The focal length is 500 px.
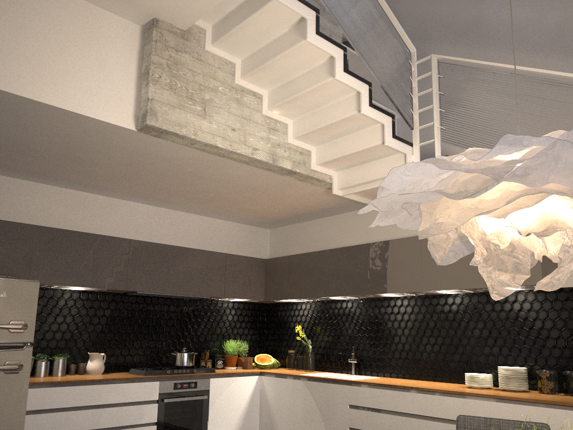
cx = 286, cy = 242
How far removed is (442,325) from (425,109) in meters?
2.01

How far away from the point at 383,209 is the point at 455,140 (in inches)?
94.9

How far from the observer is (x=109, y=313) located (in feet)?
16.9

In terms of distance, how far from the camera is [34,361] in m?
4.53

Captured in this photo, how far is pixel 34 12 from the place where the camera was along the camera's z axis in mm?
3176

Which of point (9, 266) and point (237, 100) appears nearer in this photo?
point (237, 100)

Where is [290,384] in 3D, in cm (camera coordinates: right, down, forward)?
(4, 152, 528)

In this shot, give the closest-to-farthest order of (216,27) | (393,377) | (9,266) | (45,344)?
(216,27)
(9,266)
(45,344)
(393,377)

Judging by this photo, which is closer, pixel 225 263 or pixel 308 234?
pixel 225 263

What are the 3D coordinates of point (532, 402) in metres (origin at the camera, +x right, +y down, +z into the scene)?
(1.74, 1.14, 3.50)

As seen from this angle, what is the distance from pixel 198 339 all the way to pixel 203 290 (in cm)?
67

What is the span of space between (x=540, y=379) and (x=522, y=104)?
209 cm

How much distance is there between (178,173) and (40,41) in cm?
160

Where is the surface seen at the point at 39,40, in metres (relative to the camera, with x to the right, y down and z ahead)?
(-1.58, -1.29, 3.18)

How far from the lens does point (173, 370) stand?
16.5 feet

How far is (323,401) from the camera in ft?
16.1

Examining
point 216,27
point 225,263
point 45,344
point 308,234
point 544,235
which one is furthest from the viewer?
point 308,234

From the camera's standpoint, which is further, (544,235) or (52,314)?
(52,314)

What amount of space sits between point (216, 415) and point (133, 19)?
3806 millimetres

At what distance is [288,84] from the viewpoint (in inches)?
159

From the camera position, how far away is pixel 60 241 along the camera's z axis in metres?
4.59

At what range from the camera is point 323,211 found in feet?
19.0

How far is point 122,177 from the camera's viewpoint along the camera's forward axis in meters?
4.63
